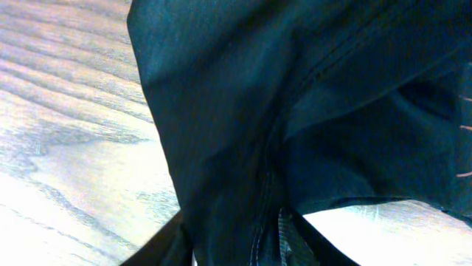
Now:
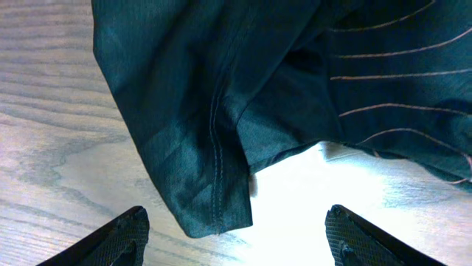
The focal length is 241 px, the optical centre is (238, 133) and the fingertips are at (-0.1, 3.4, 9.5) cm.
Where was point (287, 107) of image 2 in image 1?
[385, 148]
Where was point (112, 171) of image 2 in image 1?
[110, 176]
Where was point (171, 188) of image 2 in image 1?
[210, 233]
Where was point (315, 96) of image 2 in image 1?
[431, 144]
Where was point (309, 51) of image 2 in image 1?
[437, 86]
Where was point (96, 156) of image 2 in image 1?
[92, 154]
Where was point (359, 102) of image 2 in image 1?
out of view
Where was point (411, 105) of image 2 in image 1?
out of view
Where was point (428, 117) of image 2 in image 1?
out of view
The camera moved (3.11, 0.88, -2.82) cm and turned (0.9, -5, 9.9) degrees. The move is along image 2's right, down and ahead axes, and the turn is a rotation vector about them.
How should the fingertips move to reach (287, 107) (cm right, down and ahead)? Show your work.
In image 1: (385, 148)
Lens distortion: small
With the camera's turn undone = (385, 148) rotated by (-0.9, 5, -9.9) degrees = (416, 124)
Disparity in x = 416 - 287 = 129 px
Pixels from centre = 416 - 238 = 178 px
Depth = (focal length * move right - pixels from centre * move ahead) / disparity = (241 * 3.11 - 178 * (-2.82)) / 129 = (749.51 - (-501.96)) / 129 = 1251.47 / 129 = 9.7 cm
Right of the camera = (x - centre x) * depth / focal length = (287 - 238) * 9.7 / 241 = 2.0 cm
Down from the camera = (y - centre y) * depth / focal length = (107 - 133) * 9.7 / 241 = -1.0 cm
From the fingertips = (right, down, depth) - fingertips = (2.0, -1.0, 9.7) - (-0.1, 3.4, 9.5) = (2.1, -4.4, 0.2) cm
If I closed now, would that point be between the fingertips? no
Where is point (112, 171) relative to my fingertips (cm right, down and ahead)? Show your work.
In image 1: (110, 176)
Lens distortion: small
With the camera's turn undone = (110, 176) rotated by (-0.9, 5, -9.9) degrees = (144, 197)
Disparity in x = 144 - 112 = 32 px
Pixels from centre = 144 - 238 = -94 px
Depth = (focal length * move right - pixels from centre * move ahead) / disparity = (241 * 3.11 - (-94) * (-2.82)) / 32 = (749.51 - 265.08) / 32 = 484.43 / 32 = 15.1 cm
Right of the camera = (x - centre x) * depth / focal length = (112 - 238) * 15.1 / 241 = -7.9 cm
Down from the camera = (y - centre y) * depth / focal length = (171 - 133) * 15.1 / 241 = 2.4 cm
From the fingertips = (right, down, depth) - fingertips = (-7.9, 2.4, 15.1) - (-0.1, 3.4, 9.5) = (-7.8, -1.0, 5.6) cm
If I closed now, would that point be between the fingertips? no
